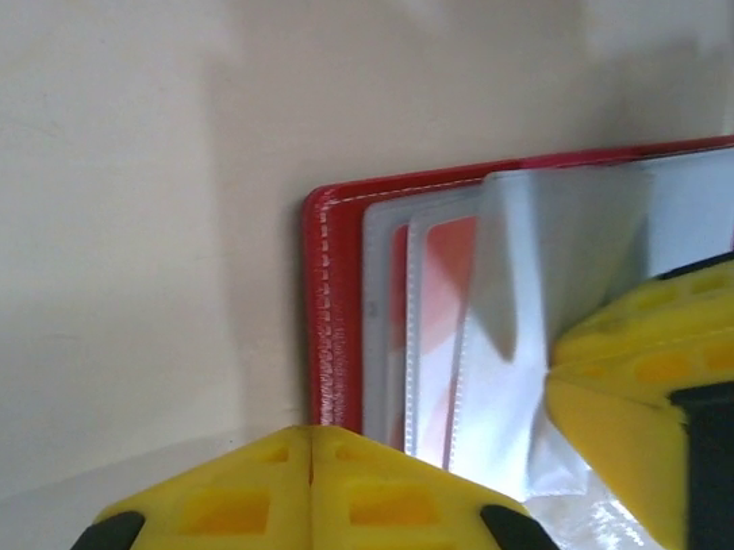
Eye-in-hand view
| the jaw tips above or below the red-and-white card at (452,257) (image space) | below |
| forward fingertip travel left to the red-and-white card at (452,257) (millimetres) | 37 |
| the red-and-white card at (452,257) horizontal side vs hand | right |
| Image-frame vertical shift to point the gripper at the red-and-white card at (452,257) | up |
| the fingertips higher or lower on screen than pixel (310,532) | higher |
